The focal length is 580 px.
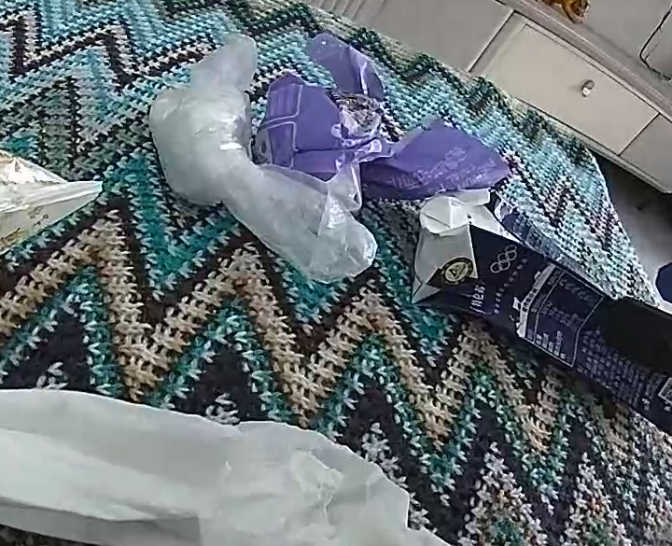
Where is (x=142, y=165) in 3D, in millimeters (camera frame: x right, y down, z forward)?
(-64, -39, 185)

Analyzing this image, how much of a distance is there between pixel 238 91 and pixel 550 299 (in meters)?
0.130

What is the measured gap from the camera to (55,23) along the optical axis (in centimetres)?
22.7

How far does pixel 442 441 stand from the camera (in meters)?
0.161

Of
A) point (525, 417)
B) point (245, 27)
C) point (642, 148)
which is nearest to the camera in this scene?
point (525, 417)

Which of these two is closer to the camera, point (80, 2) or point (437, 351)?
point (437, 351)

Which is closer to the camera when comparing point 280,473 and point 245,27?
point 280,473

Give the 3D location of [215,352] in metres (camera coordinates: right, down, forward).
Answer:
(-0.032, 0.020, 0.147)

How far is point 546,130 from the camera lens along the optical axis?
37.8cm

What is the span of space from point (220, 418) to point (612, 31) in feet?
6.344

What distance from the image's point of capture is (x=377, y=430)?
0.153 meters

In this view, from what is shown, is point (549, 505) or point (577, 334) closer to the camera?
point (549, 505)

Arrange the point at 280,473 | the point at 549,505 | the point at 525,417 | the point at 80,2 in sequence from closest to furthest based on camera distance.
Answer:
the point at 280,473 < the point at 549,505 < the point at 525,417 < the point at 80,2

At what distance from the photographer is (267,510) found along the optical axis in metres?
0.096

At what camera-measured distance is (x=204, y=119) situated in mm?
168

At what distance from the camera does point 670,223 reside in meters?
1.944

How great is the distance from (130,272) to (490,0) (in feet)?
4.426

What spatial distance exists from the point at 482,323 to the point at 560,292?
32 millimetres

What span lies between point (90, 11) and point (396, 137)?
0.531 feet

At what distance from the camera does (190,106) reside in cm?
16.8

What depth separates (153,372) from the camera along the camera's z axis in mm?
138

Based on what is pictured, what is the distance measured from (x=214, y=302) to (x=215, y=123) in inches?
2.17

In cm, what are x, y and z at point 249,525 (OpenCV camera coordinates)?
(-1.5, 4.3, 9.3)
